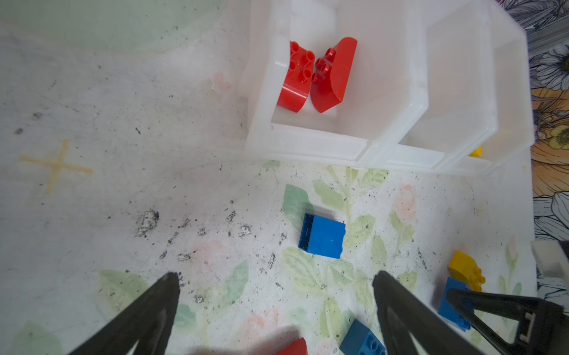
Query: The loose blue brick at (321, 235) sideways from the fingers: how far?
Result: right by 3.8 centimeters
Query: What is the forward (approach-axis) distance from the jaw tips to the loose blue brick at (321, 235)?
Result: 7.2 centimeters
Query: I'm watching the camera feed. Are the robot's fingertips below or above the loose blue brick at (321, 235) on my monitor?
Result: below
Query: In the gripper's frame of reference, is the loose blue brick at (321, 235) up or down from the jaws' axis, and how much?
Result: down by 3.9 centimeters
